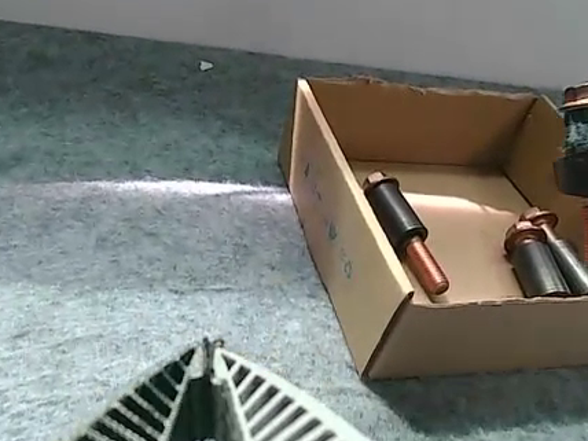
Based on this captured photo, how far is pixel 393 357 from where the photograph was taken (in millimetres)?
241

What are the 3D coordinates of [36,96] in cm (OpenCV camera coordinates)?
(-14.7, -7.1, 35.0)

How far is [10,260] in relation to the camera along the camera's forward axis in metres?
0.25

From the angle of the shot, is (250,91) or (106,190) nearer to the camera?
(106,190)

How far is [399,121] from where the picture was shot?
358mm

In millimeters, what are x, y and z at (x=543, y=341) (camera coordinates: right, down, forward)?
(101, 50, 259)

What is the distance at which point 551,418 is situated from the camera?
0.26 metres

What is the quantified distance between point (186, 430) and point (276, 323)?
5.87 inches

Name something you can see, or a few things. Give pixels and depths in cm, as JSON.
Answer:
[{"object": "box", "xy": [338, 239], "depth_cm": 26.9}]

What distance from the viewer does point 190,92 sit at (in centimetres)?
39.1

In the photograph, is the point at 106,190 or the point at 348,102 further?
the point at 348,102

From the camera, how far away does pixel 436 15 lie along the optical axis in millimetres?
463

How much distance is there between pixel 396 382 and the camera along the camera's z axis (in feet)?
0.83

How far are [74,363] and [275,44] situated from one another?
30.1cm

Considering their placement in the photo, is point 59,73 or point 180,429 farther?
point 59,73

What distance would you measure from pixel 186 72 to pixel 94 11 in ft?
0.25

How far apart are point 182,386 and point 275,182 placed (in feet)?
0.76

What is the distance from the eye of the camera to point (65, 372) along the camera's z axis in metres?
0.22
